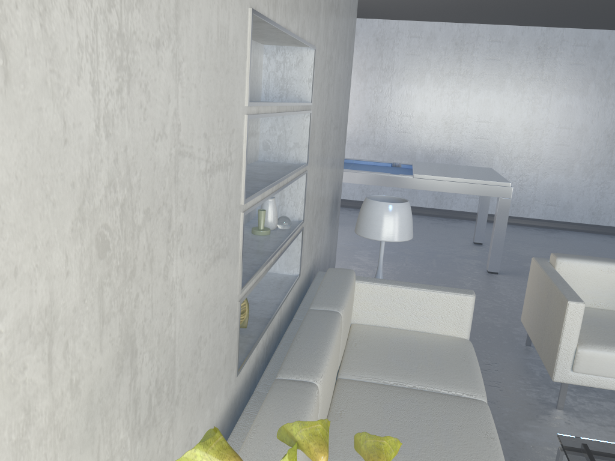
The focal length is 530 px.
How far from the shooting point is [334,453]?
171cm

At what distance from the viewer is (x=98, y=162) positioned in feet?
2.33

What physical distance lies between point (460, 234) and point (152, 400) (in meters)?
5.82

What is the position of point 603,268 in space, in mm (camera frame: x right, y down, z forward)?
(1724, 222, 3099)

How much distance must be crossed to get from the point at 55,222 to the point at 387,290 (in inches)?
85.6

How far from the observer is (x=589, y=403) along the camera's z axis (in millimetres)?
2827

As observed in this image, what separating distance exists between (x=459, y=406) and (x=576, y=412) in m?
1.11

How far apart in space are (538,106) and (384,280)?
508 centimetres

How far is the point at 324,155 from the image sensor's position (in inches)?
109

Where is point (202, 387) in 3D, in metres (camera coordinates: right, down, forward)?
(-0.24, 0.37, 1.24)

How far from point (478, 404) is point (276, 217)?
107 centimetres

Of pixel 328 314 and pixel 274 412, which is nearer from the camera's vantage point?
pixel 274 412

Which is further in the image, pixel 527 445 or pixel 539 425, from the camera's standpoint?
pixel 539 425

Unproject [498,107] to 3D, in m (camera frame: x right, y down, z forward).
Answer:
(2.45, -1.58, 6.83)

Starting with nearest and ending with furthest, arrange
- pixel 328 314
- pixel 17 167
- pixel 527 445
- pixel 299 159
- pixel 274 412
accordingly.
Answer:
pixel 17 167
pixel 274 412
pixel 328 314
pixel 299 159
pixel 527 445

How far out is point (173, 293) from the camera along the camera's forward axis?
101 cm

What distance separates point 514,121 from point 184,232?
6.64 m

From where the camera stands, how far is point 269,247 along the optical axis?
1.92 m

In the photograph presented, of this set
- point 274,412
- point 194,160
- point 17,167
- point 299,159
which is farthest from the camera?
point 299,159

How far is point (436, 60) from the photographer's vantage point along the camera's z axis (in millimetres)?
6838

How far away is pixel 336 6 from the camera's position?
8.56 ft

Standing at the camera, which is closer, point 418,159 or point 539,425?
point 539,425

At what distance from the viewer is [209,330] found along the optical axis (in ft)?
4.08
